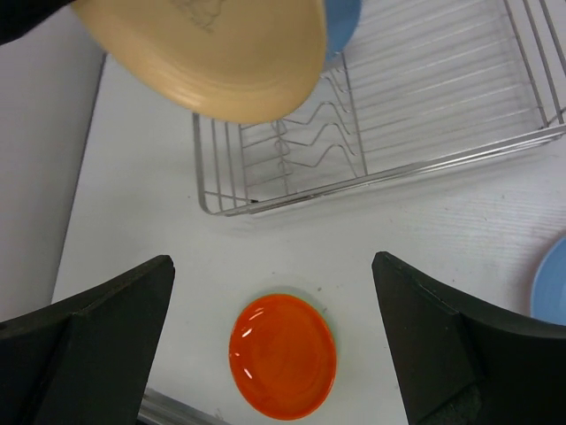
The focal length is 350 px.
(1) Gust hitting the blue plate at x=549, y=288 on its centre-facing side: would it move left or right in the photo? Return JSON.
Solution: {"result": "right"}
(2) If the blue plate at x=549, y=288 were pushed to the left in the image, would it end up nearer the photo's centre? Return JSON.
Solution: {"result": "yes"}
